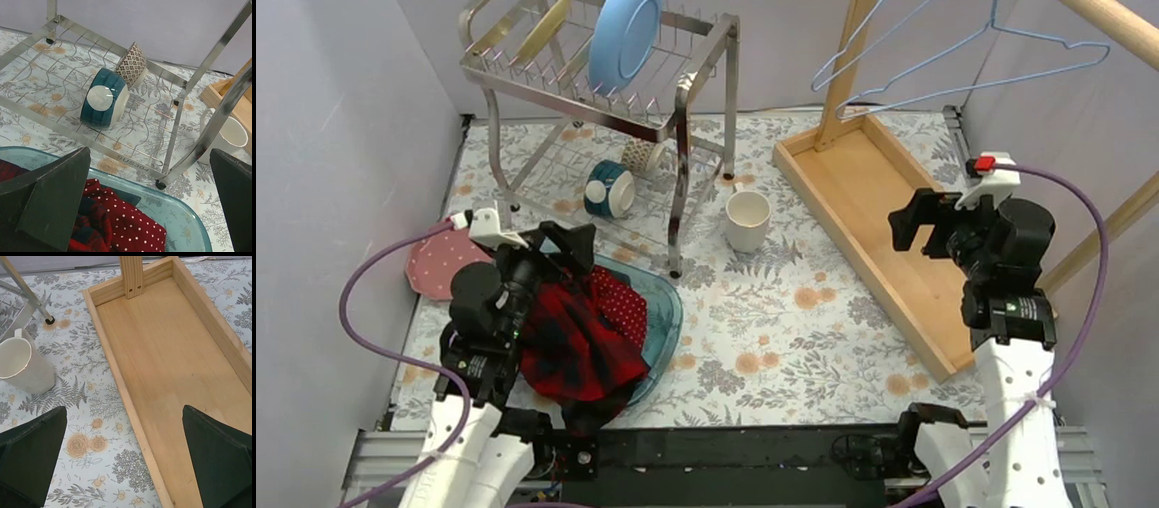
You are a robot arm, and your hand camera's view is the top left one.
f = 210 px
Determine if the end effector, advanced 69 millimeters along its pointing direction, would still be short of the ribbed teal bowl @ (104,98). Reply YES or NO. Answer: YES
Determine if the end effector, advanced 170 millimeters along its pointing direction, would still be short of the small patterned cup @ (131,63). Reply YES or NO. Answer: YES
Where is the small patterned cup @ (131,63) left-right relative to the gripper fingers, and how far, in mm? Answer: Around 42 millimeters to the left.
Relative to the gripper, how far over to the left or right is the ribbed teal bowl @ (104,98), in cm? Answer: Estimate: 7.8 centimeters to the left.
